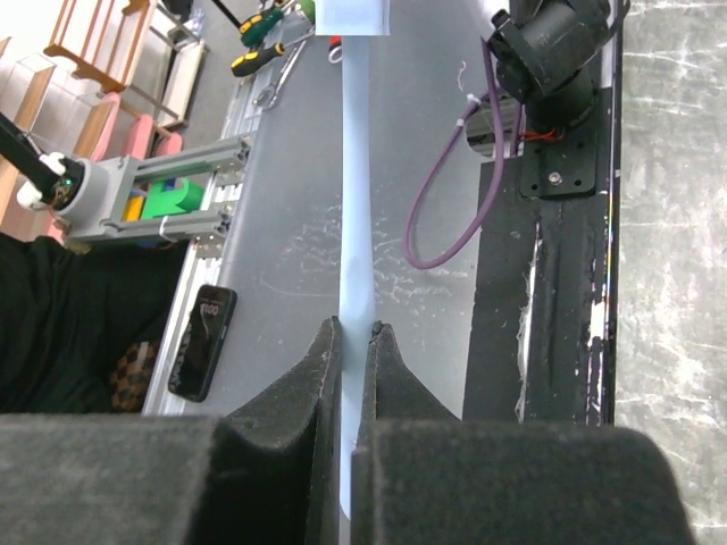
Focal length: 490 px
Let me know the depth of the slim pale blue-white plastic toothbrush @ (354, 172). I need it in millimetres.
Roughly 125 mm.

Tell me how far it is between pixel (703, 443) and the slim pale blue-white plastic toothbrush @ (354, 172). I need it in millimetres.
Roughly 365 mm.

How far is the black rail @ (553, 285) from pixel (8, 198)? I need it in millimetres.
Roughly 1847 mm.

I want to know how far pixel (8, 198) is from the camera. I need it in millimetres.
Roughly 1666 mm.

Is the black rail @ (553, 285) nearer than 1000 mm to the camera or not?
Yes.

Give me the range from the camera to pixel (516, 242). I need it in millimetres.
Roughly 470 mm.

So how far away from us is pixel (703, 443) in this picture? I need it in millimetres.
Roughly 347 mm.

